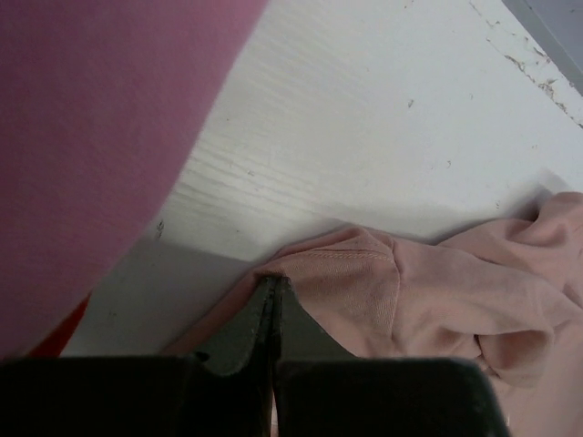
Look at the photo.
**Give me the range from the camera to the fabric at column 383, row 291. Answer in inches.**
6.3 in.

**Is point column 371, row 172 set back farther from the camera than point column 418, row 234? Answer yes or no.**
No.

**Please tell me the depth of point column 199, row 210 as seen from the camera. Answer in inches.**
5.1 in.

